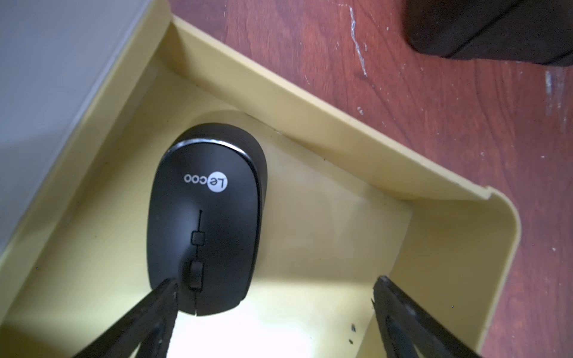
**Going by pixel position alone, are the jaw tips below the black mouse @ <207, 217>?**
Yes.

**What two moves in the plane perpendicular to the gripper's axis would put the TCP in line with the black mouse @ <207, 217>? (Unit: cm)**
Shift 3.3 centimetres left and 3.0 centimetres up.

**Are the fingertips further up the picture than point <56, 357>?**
Yes.

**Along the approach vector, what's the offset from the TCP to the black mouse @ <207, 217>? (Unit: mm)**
About 13 millimetres along the axis.

